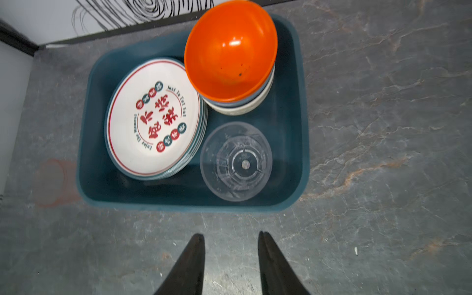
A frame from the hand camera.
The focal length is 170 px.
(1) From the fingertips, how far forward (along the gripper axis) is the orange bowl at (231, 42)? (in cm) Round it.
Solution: 19 cm.
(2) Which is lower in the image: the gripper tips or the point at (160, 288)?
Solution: The point at (160, 288).
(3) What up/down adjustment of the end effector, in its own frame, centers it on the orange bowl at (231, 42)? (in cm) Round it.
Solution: Up by 10 cm.
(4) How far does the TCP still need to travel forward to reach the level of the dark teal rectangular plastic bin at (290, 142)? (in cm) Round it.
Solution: 16 cm.
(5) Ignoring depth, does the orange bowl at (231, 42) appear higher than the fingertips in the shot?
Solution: Yes.
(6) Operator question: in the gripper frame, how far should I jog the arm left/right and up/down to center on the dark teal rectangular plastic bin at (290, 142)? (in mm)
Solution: Right by 95 mm, down by 22 mm.
